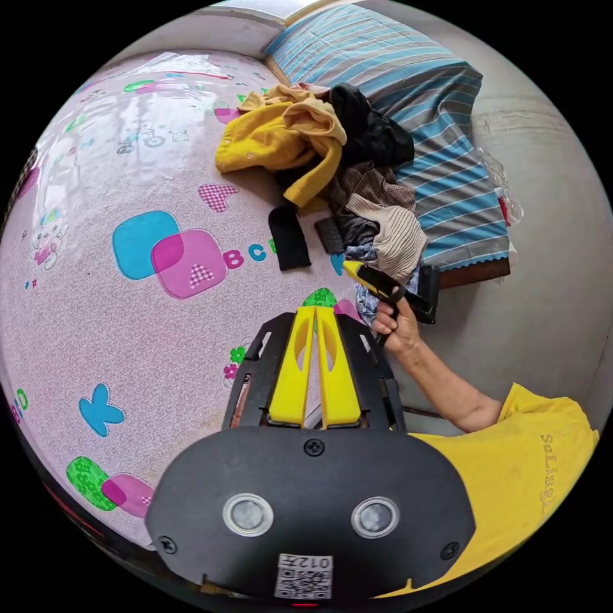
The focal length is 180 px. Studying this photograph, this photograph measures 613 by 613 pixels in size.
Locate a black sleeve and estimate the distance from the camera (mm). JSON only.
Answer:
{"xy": [288, 237], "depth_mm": 452}

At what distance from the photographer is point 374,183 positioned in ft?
1.98

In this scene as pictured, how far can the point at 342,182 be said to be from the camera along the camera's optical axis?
566 millimetres

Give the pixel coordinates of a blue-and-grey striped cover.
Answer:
(440, 128)

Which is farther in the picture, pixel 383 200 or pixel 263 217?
pixel 383 200

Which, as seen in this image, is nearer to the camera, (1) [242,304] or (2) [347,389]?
(2) [347,389]

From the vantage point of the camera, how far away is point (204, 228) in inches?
12.48

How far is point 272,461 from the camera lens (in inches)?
1.69

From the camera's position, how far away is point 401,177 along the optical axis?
630 millimetres

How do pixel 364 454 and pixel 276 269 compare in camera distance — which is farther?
pixel 276 269

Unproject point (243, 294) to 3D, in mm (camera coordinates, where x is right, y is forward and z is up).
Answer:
(-141, 366, 39)

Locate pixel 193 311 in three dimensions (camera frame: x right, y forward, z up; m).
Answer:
(-0.217, 0.295, 0.002)

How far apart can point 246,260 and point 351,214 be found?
44.2 cm

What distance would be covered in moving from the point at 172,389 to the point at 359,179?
84.7 cm

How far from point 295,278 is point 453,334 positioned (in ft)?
5.44

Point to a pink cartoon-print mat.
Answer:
(128, 319)

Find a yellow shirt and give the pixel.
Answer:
(517, 447)

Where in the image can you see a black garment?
(373, 131)

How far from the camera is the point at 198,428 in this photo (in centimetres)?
26.1

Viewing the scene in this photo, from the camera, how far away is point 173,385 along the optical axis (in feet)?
0.82

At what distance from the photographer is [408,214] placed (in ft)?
1.78

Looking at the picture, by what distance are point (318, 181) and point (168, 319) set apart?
46.0 cm
